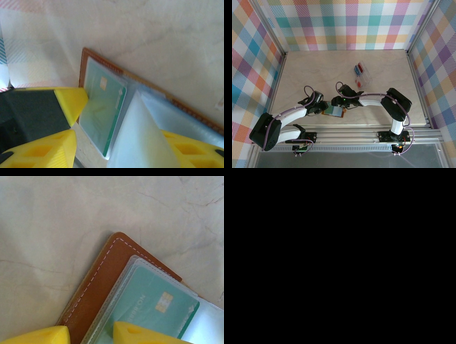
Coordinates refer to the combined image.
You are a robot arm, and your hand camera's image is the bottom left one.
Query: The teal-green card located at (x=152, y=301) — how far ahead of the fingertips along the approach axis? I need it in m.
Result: 0.011
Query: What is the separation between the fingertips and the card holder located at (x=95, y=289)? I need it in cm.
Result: 2.2
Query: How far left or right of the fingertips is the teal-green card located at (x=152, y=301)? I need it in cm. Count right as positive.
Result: 3.5
